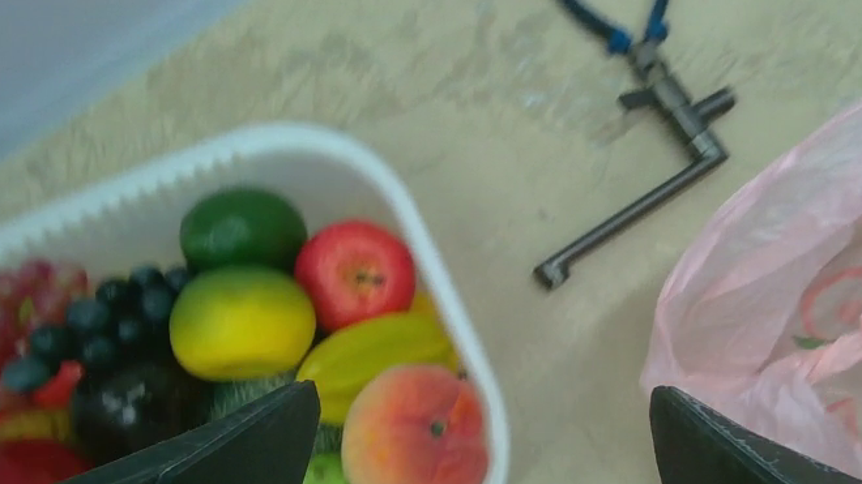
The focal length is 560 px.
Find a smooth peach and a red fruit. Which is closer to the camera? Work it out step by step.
Smooth peach: pixel (412, 440), depth ≈ 27.0 cm
Red fruit: pixel (354, 264), depth ≈ 34.2 cm
Depths: 27.0 < 34.2
Answer: smooth peach
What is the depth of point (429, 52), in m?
0.51
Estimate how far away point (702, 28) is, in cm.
51.3
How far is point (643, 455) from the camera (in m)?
0.45
